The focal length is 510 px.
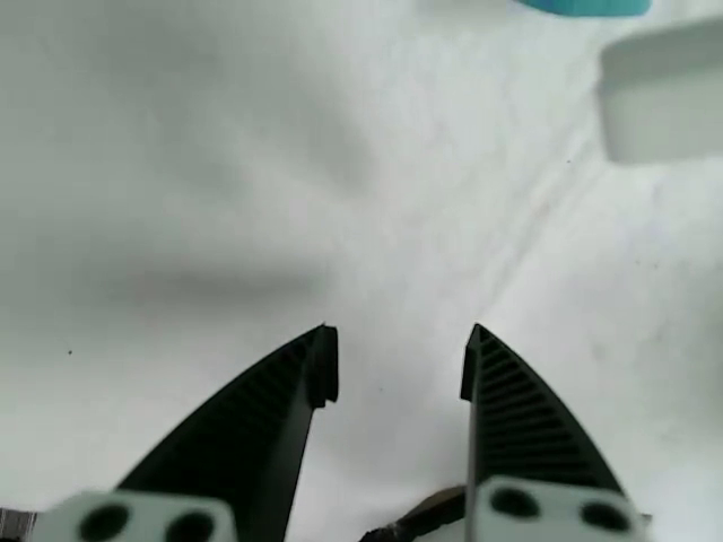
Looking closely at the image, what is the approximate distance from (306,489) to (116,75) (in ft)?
0.550

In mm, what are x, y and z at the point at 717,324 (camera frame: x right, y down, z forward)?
(126, 19, 181)

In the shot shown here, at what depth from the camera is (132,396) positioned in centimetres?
17.9

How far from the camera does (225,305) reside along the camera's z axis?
6.35 inches

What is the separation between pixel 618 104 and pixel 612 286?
0.060m

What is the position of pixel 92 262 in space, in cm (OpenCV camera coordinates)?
(-7.9, -0.2, 15.0)

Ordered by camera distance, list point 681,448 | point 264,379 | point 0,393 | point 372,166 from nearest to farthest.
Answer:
1. point 264,379
2. point 372,166
3. point 0,393
4. point 681,448

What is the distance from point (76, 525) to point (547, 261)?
0.139m

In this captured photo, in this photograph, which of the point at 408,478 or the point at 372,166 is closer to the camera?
the point at 372,166

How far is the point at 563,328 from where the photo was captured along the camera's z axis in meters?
0.176

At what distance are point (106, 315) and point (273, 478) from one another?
0.326 feet

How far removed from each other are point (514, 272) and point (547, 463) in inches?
3.30

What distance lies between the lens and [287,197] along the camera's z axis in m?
0.143

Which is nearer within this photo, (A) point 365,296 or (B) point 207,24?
(B) point 207,24

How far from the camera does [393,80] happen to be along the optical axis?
129 millimetres

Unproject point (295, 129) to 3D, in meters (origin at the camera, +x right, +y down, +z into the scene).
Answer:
(-0.017, -0.037, 0.134)

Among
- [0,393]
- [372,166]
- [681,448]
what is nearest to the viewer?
[372,166]

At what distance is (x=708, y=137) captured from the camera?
0.470ft

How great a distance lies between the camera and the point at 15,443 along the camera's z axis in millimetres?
186

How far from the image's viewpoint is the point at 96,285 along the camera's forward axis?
15.4cm

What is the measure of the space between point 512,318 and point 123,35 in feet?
0.454

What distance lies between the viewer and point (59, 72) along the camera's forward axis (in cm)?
12.2

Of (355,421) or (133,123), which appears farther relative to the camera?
(355,421)
